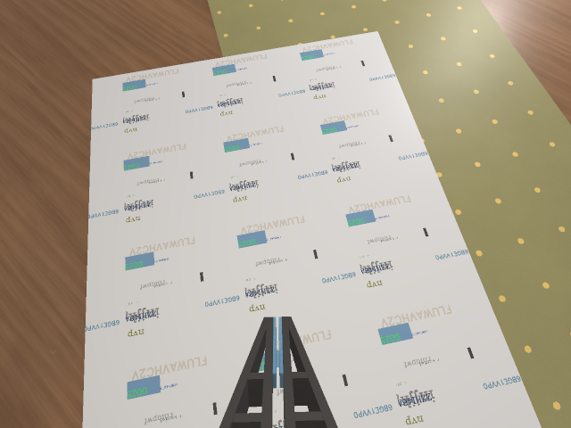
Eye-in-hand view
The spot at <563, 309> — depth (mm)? 164 mm
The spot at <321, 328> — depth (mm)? 163 mm
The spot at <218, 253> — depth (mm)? 179 mm
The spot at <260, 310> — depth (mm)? 167 mm
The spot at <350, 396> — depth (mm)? 152 mm
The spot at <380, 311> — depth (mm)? 165 mm
